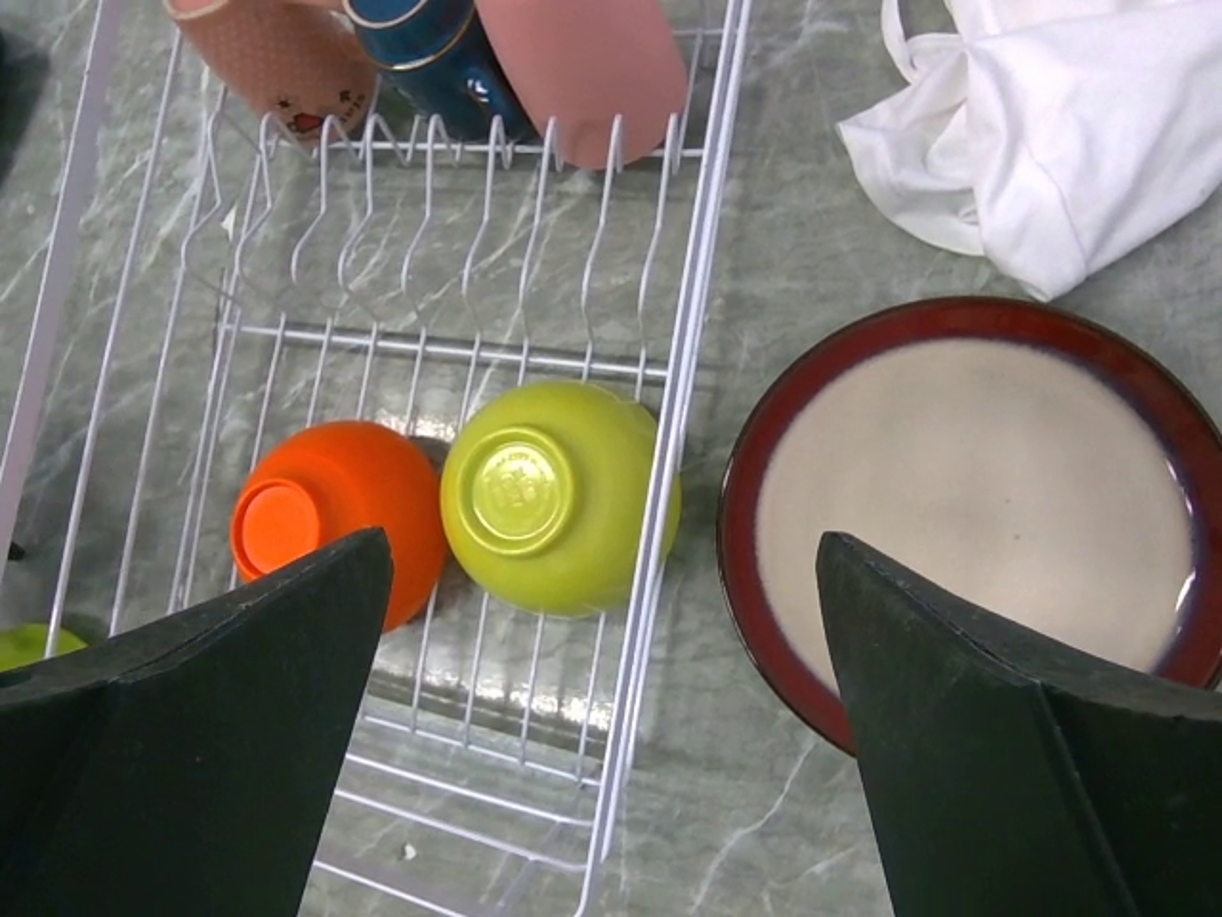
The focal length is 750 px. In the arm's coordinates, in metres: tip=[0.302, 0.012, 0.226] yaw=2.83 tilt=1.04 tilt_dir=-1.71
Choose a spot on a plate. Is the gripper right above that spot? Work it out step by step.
Plate: at (995, 440)
Going straight down, the gripper lands at: (748, 552)
Error right in the picture ≈ 0.106 m
Error up in the picture ≈ 0.047 m
Picture right, in the arm's axes = (cos(yaw), sin(yaw)) = (cos(2.83), sin(2.83)) = (-0.952, 0.307)
Picture up, in the arm's axes = (-sin(yaw), cos(yaw)) = (-0.307, -0.952)
Move = error right * picture right + error up * picture up = 0.106 * (-0.952, 0.307) + 0.047 * (-0.307, -0.952) = (-0.115, -0.012) m
Goal = tip + move = (0.302, 0.012) + (-0.115, -0.012) = (0.187, 0.000) m
Distance to move = sqrt((-0.115)^2 + (-0.012)^2) = 0.116 m
Lined up (within 0.02 m)? 0.116 >= 0.02, so no
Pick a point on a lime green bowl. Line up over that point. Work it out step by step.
Lime green bowl: at (545, 478)
Going straight down, the gripper lands at: (748, 552)
Error right in the picture ≈ -0.069 m
Error up in the picture ≈ 0.029 m
Picture right, in the arm's axes = (cos(yaw), sin(yaw)) = (cos(2.83), sin(2.83)) = (-0.952, 0.307)
Picture up, in the arm's axes = (-sin(yaw), cos(yaw)) = (-0.307, -0.952)
Move = error right * picture right + error up * picture up = -0.069 * (-0.952, 0.307) + 0.029 * (-0.307, -0.952) = (0.057, -0.049) m
Goal = tip + move = (0.302, 0.012) + (0.057, -0.049) = (0.359, -0.037) m
Distance to move = sqrt(0.057^2 + (-0.049)^2) = 0.075 m
Lined up already (within 0.02 m)? 0.075 >= 0.02, so no
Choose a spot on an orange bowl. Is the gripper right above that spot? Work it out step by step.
Orange bowl: at (337, 478)
Going straight down, the gripper lands at: (748, 552)
Error right in the picture ≈ -0.178 m
Error up in the picture ≈ 0.034 m
Picture right, in the arm's axes = (cos(yaw), sin(yaw)) = (cos(2.83), sin(2.83)) = (-0.952, 0.307)
Picture up, in the arm's axes = (-sin(yaw), cos(yaw)) = (-0.307, -0.952)
Move = error right * picture right + error up * picture up = -0.178 * (-0.952, 0.307) + 0.034 * (-0.307, -0.952) = (0.159, -0.087) m
Goal = tip + move = (0.302, 0.012) + (0.159, -0.087) = (0.461, -0.075) m
Distance to move = sqrt(0.159^2 + (-0.087)^2) = 0.181 m
Lined up (within 0.02 m)? 0.181 >= 0.02, so no
